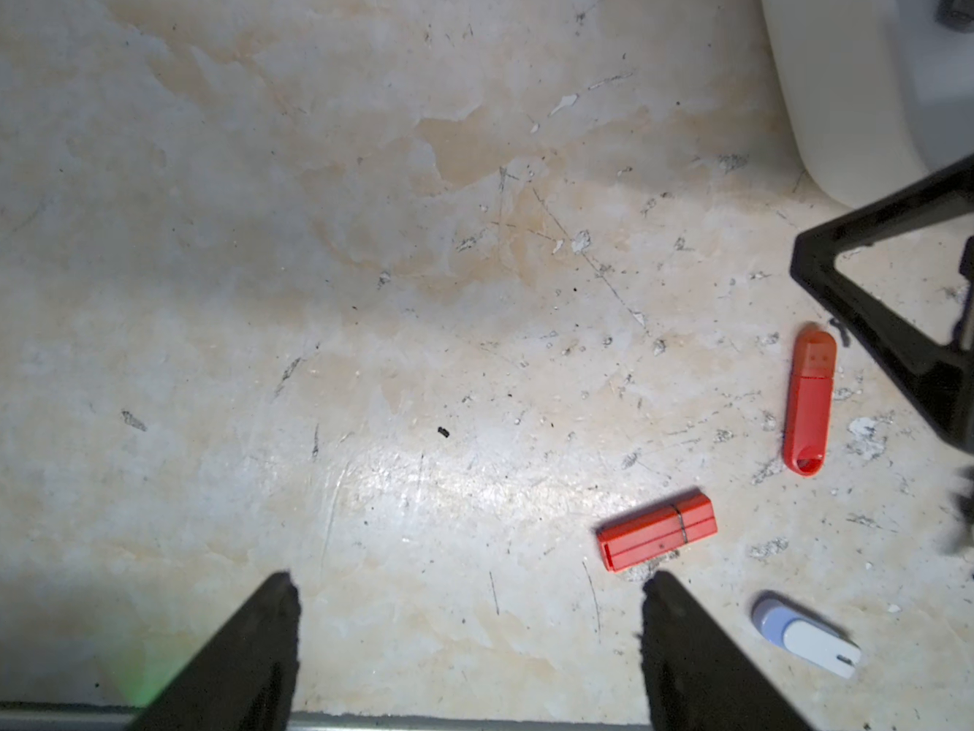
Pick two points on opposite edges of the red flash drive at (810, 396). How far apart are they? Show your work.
Physical size ≈ 6.7 cm
Opposite edges: (801, 475), (818, 329)
Size in the image = √((818 - 801)² + (475 - 329)²) = 147 px
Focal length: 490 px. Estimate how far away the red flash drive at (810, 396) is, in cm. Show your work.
Distance = focal length × physical size / size in the image = 490 × 6.7 / 147 = 22.3 cm
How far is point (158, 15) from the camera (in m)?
0.19
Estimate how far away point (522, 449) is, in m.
0.22
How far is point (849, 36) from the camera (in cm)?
17.6
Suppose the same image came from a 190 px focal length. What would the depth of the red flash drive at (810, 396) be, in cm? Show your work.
Distance = focal length × physical size / size in the image = 190 × 6.7 / 147 = 8.7 cm
